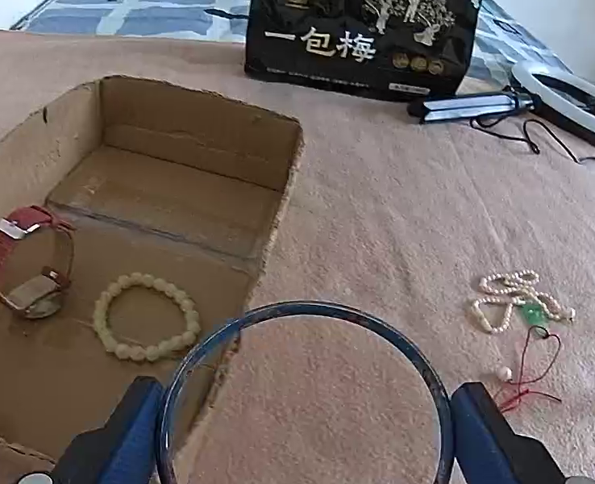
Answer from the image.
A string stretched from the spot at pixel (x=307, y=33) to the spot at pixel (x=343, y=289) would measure 11.2 in.
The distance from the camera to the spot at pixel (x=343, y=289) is 12.3 in.
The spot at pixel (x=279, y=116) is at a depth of 12.9 in.
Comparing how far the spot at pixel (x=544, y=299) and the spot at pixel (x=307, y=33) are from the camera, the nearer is the spot at pixel (x=544, y=299).
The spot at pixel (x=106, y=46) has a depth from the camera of 19.6 in.
